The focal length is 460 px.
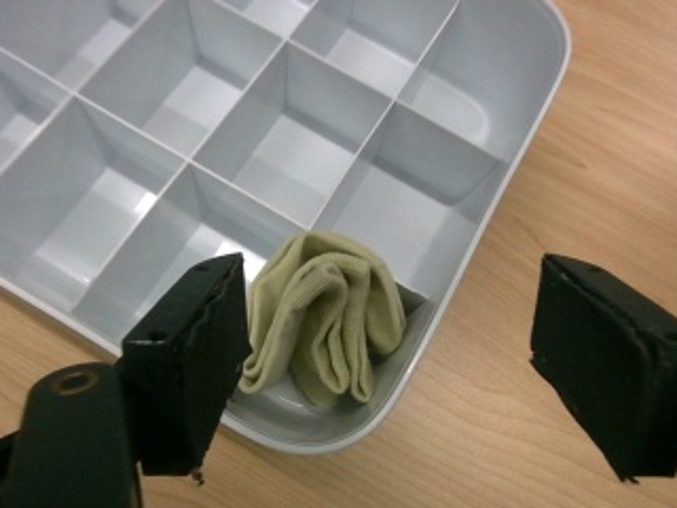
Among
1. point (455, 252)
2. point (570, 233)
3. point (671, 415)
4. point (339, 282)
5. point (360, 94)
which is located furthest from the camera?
point (570, 233)

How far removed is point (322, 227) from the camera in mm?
223

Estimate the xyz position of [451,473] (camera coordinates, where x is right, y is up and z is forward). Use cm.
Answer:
(5.6, -10.8, 22.5)

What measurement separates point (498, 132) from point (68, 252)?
0.823ft

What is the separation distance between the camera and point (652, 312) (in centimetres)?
7.0

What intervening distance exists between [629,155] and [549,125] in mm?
56

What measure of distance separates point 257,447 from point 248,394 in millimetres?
29

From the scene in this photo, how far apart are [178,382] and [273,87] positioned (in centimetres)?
20.5

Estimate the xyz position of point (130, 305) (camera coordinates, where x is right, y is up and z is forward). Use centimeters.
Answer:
(-10.1, -2.5, 22.6)

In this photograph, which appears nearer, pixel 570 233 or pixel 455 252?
pixel 455 252

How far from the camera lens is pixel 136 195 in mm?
254

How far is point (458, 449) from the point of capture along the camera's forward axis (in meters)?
0.23

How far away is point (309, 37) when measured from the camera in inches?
9.77

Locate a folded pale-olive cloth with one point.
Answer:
(328,318)

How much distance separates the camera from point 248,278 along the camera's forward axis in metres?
0.24

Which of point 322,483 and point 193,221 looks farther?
point 193,221

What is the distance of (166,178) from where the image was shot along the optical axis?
0.24 m

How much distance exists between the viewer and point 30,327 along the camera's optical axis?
0.758ft
